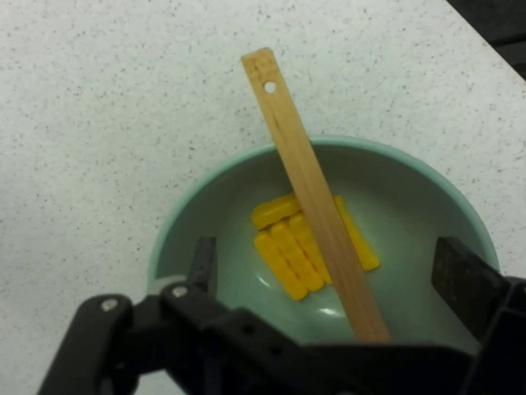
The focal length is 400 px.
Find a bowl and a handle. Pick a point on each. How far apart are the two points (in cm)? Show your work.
Bowl: pixel (419, 219), depth ≈ 20.7 cm
Handle: pixel (315, 195), depth ≈ 15.6 cm
Offset in the image plane ≈ 6.4 cm
Depth offset = 20.7 - 15.6 = 5.1 cm
Straight-line distance = √(offset in the image plane² + depth offset²) = √(6.4² + 5.1²) = 8.2 cm
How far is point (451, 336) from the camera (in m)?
0.199
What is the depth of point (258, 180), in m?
0.224
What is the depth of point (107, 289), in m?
0.307
